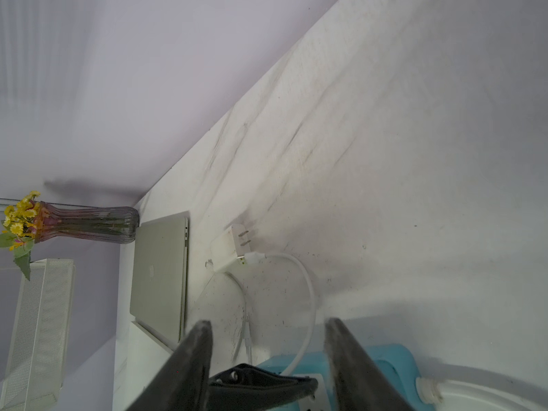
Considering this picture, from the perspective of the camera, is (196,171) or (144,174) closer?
(196,171)

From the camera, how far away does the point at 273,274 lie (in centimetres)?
28.6

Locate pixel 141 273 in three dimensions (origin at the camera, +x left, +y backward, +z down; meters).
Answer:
(0.335, -0.573, 0.158)

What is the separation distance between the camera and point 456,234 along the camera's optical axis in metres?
0.170

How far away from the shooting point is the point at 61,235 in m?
0.568

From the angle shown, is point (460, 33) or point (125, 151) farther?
point (125, 151)

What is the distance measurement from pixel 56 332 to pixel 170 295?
408mm

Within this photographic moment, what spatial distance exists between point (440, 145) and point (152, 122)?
44.7cm

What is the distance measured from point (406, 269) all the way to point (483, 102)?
0.406ft

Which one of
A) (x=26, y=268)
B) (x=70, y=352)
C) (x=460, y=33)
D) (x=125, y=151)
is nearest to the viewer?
(x=460, y=33)

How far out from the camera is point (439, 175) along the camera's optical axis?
0.589 ft

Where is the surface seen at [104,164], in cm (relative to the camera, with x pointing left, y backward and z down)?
(40.9, -53.8, -9.2)

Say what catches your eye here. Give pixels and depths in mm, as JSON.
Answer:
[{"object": "laptop charger", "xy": [228, 249], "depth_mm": 312}]

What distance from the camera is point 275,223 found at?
29.3 cm

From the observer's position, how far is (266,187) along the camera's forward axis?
0.310 m

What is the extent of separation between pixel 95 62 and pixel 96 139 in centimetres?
19.3

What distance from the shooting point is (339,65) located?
9.83 inches

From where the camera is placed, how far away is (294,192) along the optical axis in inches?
10.84
